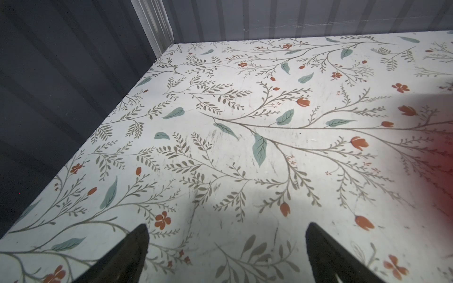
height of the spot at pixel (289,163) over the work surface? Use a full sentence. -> The spot at pixel (289,163) is 0.0 centimeters above the work surface.
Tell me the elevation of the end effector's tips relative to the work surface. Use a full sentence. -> The tool tip's height over the work surface is 3.9 centimeters.
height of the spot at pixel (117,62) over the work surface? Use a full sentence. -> Measured up from the work surface, the spot at pixel (117,62) is at 1.8 centimeters.
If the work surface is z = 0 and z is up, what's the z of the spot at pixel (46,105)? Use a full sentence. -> The spot at pixel (46,105) is 3.6 centimeters above the work surface.
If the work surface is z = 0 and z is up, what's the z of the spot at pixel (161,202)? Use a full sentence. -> The spot at pixel (161,202) is 0.0 centimeters above the work surface.
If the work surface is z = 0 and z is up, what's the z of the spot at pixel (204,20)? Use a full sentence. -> The spot at pixel (204,20) is 2.3 centimeters above the work surface.
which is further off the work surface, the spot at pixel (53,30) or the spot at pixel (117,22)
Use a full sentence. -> The one that's higher is the spot at pixel (53,30).
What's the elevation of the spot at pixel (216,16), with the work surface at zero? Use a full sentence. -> The spot at pixel (216,16) is 2.8 centimeters above the work surface.
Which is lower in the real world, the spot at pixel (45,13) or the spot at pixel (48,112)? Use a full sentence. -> The one that's lower is the spot at pixel (48,112).
